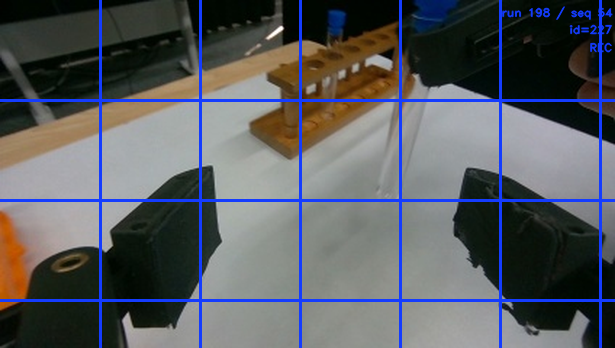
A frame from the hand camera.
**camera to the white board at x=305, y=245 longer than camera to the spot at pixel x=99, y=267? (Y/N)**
Y.

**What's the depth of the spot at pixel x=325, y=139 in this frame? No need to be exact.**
~0.36 metres.

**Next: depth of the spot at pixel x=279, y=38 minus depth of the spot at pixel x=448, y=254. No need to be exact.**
~2.03 metres.

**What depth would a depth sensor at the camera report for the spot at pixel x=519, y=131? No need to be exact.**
~0.39 metres.

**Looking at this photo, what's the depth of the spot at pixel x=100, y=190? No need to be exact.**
~0.29 metres.

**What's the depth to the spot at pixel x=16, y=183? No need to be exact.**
~0.29 metres.

